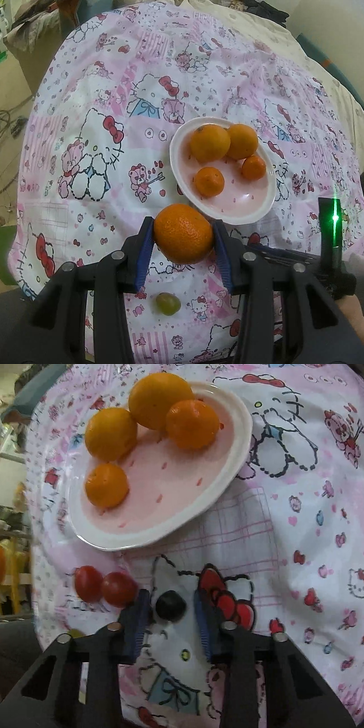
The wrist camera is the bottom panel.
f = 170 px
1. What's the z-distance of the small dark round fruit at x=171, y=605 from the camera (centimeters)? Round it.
12 cm
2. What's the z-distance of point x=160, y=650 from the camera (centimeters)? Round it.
12 cm
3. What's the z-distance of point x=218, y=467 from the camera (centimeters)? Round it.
11 cm
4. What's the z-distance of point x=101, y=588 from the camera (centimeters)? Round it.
14 cm
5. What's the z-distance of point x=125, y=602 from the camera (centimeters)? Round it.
13 cm
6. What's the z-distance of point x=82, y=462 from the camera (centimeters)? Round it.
17 cm
